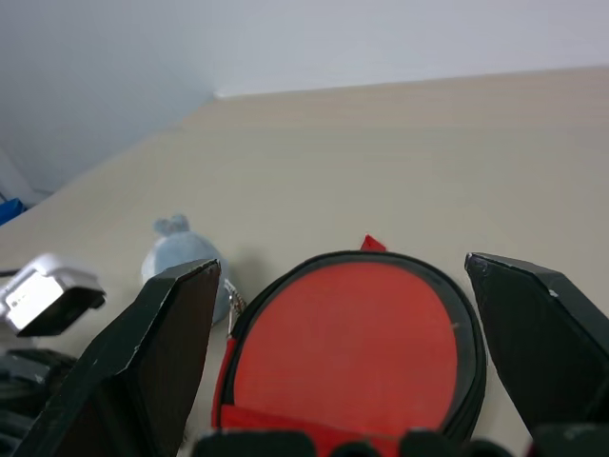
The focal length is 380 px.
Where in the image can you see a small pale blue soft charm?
(182, 259)

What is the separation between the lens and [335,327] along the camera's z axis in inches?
9.77

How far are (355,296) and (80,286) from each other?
0.563ft

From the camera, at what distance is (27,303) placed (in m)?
0.20

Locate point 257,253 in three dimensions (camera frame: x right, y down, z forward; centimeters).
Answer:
(-3.9, 2.4, 34.9)

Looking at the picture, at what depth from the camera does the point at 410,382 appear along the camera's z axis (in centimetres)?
20.5

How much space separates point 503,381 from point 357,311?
0.17 m

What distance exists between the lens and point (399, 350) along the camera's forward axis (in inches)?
8.71

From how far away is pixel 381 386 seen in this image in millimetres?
209

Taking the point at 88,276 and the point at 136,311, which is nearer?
the point at 136,311

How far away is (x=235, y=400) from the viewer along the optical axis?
8.97 inches

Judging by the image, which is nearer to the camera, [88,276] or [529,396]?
[529,396]

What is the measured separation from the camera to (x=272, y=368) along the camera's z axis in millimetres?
237

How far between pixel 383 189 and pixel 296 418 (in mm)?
243

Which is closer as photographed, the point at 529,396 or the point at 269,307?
the point at 529,396

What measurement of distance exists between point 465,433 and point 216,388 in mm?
143

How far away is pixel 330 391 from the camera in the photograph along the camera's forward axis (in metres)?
0.22

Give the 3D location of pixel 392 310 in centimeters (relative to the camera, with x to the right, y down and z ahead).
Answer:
(6.1, 5.4, 24.5)
